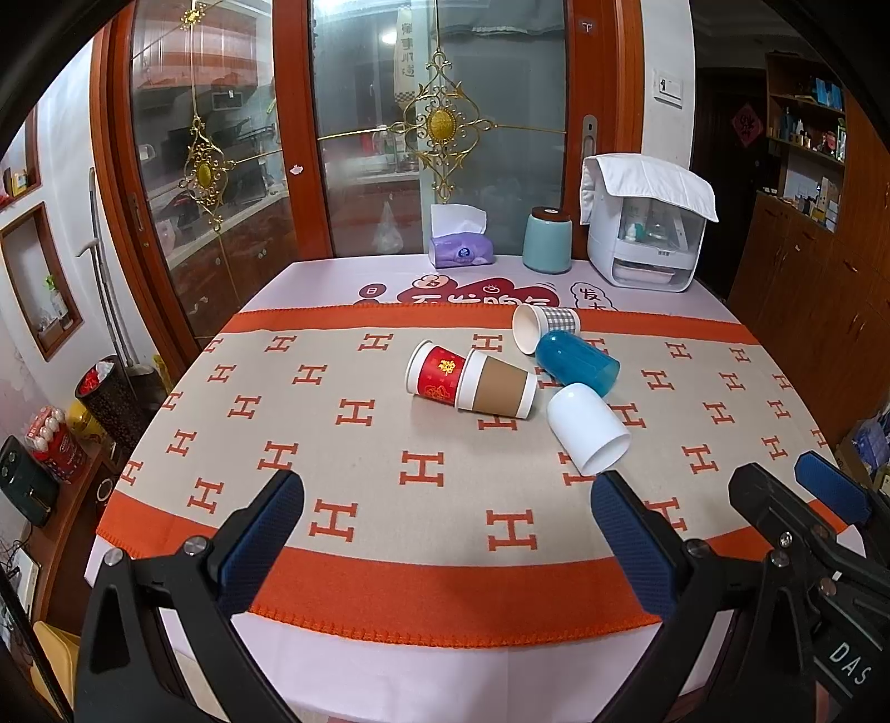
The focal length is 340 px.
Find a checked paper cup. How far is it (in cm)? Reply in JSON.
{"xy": [545, 327], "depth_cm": 45.4}
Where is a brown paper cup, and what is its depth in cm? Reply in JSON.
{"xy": [498, 391], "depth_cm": 37.4}
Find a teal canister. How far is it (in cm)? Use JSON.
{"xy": [548, 241], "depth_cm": 66.5}
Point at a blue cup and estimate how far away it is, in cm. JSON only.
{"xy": [577, 363], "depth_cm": 40.1}
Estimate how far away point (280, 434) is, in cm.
39.0
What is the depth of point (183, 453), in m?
0.359
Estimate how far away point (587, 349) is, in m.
0.408
